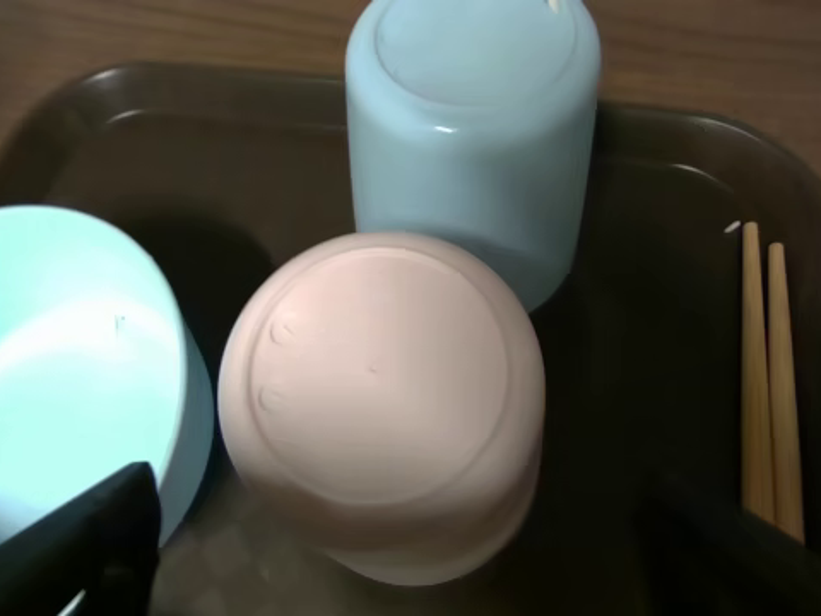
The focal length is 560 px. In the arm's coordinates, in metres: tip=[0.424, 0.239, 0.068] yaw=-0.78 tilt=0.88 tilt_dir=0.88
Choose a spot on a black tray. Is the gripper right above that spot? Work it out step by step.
Black tray: pixel (194, 153)
Going straight down, the gripper lands at: (399, 509)
Error right in the picture ≈ -0.093 m
Error up in the picture ≈ 0.142 m
Picture right, in the arm's axes = (cos(yaw), sin(yaw)) = (cos(-0.78), sin(-0.78)) = (0.711, -0.703)
Picture up, in the arm's axes = (-sin(yaw), cos(yaw)) = (0.703, 0.711)
Move = error right * picture right + error up * picture up = -0.093 * (0.711, -0.703) + 0.142 * (0.703, 0.711) = (0.034, 0.166) m
New position = tip + move = (0.424, 0.239) + (0.034, 0.166) = (0.458, 0.405) m
Length of the move = sqrt(0.034^2 + 0.166^2) = 0.169 m
Lined up (within 0.02 m)? 0.169 >= 0.02, so no
